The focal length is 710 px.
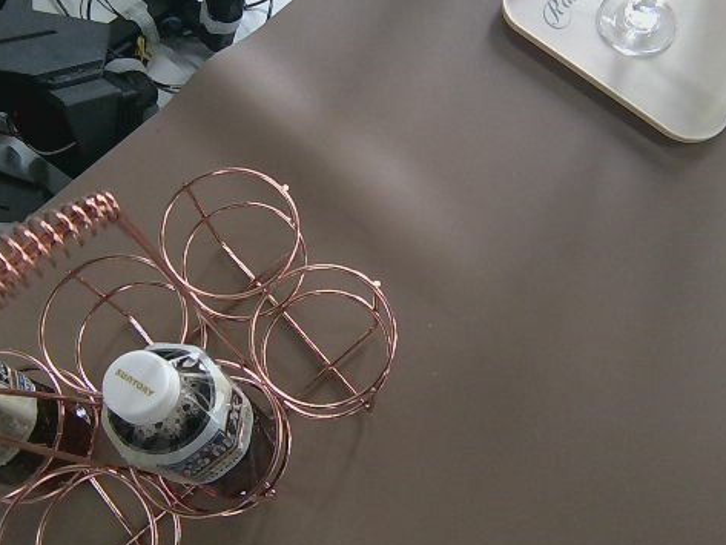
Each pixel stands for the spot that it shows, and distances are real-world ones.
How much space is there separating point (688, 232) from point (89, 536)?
50.6 cm

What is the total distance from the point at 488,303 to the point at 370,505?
6.88 inches

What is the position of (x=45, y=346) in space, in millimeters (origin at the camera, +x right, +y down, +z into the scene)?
(-243, 56, 550)

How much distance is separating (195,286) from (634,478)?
357mm

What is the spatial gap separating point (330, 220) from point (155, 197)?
147 millimetres

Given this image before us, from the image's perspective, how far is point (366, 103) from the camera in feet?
2.015

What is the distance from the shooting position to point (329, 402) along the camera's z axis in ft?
1.756

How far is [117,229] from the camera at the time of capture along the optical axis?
580 millimetres

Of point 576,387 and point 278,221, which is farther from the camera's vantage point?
point 278,221

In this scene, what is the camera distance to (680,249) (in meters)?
0.566

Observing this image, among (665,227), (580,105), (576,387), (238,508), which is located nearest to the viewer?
(238,508)

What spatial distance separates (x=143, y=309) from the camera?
560 mm

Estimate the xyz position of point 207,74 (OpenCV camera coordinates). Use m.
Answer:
(-0.137, -0.175, 0.625)

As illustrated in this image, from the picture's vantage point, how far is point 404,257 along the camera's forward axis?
0.569 meters

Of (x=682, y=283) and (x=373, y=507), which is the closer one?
(x=373, y=507)

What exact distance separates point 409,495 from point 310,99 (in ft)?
1.099

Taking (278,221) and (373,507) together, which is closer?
(373,507)

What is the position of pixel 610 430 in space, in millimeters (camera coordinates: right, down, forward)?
(180, 115, 524)

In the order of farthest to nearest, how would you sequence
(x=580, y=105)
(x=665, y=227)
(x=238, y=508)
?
(x=580, y=105), (x=665, y=227), (x=238, y=508)

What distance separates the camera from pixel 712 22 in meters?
0.631

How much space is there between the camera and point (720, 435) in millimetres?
521

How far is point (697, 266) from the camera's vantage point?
1.842 ft

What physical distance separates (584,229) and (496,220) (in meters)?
0.070
